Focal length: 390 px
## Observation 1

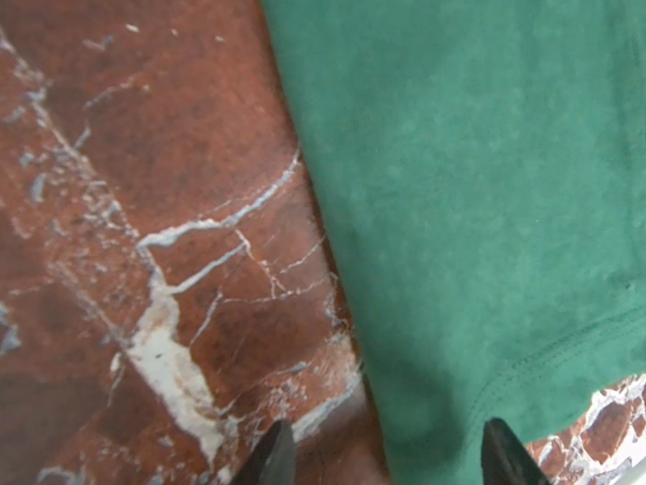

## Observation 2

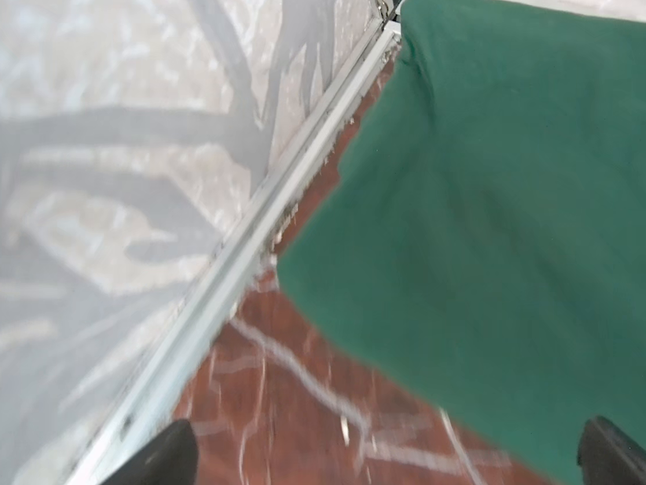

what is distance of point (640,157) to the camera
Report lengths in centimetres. 18.0 cm.
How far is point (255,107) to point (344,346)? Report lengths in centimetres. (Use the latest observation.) 19.0 cm.
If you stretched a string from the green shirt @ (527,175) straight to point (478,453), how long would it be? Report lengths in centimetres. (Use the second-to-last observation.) 7.7 cm.
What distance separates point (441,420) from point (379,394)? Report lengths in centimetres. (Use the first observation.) 1.9 cm.
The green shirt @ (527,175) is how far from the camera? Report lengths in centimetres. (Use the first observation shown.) 10.2 cm.
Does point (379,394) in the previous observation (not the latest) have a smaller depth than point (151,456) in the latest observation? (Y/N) N.
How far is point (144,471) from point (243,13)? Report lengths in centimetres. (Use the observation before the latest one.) 10.3 cm.
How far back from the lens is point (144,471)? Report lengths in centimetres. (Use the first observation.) 10.3 cm.
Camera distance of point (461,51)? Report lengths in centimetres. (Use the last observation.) 21.7 cm.
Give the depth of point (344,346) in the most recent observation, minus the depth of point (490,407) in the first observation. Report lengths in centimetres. 9.1 cm.
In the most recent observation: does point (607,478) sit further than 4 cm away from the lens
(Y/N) Y.
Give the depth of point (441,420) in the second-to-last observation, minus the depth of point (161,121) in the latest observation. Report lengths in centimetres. -15.0 cm.
